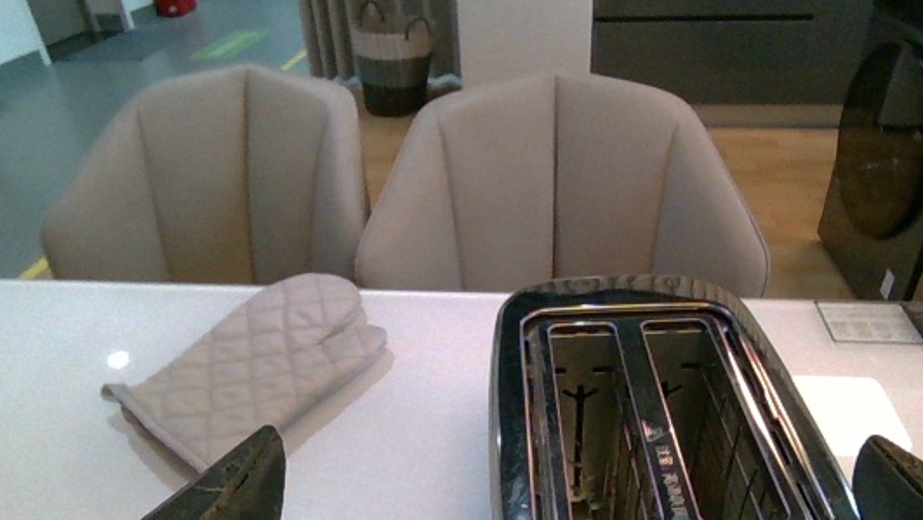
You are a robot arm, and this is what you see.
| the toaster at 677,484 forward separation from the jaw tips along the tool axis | 14.0 cm |
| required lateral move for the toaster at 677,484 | right |
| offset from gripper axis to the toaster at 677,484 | right by 6.2 cm and down by 14.6 cm |
